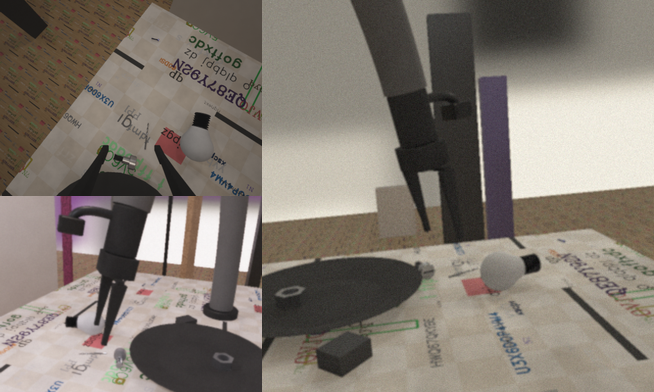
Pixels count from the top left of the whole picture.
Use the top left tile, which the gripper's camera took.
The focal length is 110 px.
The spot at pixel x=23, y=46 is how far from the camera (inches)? 42.2 inches.
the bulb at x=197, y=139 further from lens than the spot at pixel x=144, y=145 Nope.
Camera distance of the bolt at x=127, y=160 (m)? 0.189 metres.
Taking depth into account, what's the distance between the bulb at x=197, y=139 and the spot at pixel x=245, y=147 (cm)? 12.9 centimetres.
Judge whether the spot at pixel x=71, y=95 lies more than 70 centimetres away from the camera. Yep.
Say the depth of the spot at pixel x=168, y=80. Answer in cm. 23.2 centimetres.
